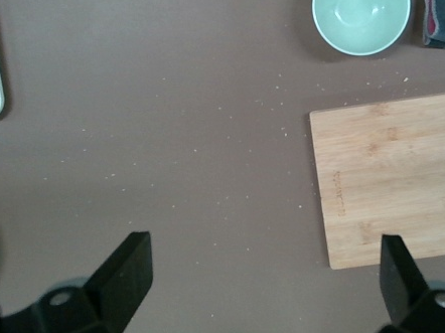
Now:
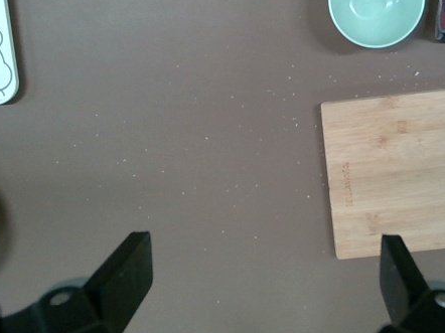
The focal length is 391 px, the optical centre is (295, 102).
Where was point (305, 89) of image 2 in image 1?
[293, 98]
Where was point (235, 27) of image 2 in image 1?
[220, 38]
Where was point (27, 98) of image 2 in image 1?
[13, 114]
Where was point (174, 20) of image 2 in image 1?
[159, 32]
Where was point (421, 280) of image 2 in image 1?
on the gripper
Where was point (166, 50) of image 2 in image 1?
[152, 63]
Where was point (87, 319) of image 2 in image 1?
on the gripper
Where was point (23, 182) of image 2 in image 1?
[12, 200]
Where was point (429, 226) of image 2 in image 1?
[423, 234]
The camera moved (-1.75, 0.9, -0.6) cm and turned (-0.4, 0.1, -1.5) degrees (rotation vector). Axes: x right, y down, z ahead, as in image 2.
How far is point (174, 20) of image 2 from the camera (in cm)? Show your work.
Same point in image 1: (159, 32)
Lens distortion: small
With the camera's turn undone = (159, 32) rotated by (0.4, -0.1, 1.5) degrees = (160, 26)
Shift in x = 160 - 174 = -14 px
Pixels from centre = 160 - 295 = -135 px
Depth = (focal length * move right - pixels from centre * move ahead) / shift = (391 * (-1.75) - (-135) * (-0.6)) / (-14) = (-684.25 - 81) / (-14) = -765.25 / (-14) = 54.7 cm
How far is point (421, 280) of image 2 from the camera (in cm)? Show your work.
Same point in image 1: it moves with the camera, so can't triangulate
Depth by eye: about 11.6 cm
